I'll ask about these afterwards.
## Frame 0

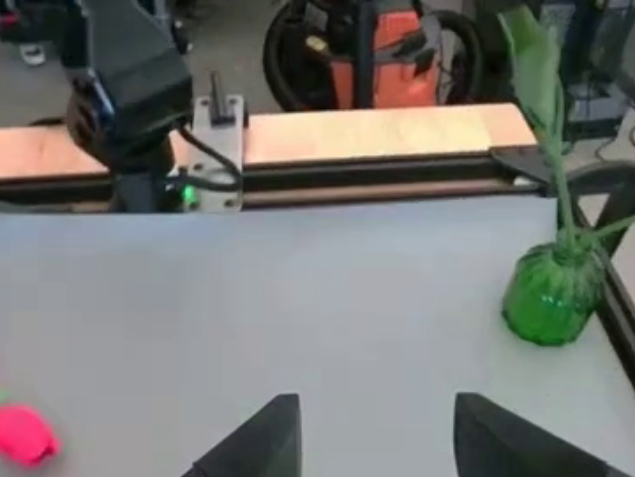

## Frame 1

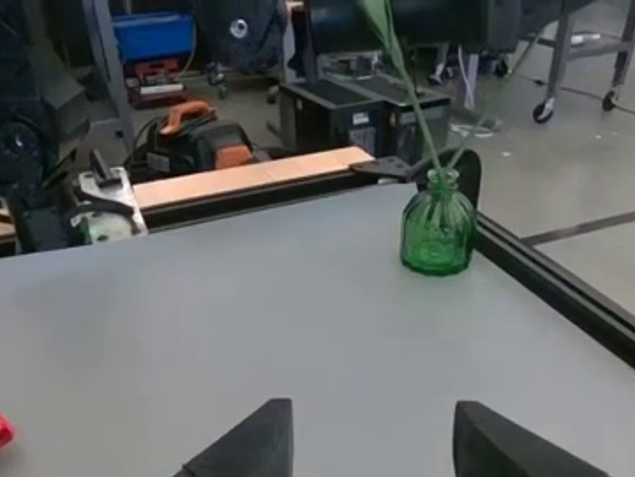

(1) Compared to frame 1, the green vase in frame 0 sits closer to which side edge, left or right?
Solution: right
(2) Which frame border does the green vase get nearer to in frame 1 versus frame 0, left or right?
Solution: left
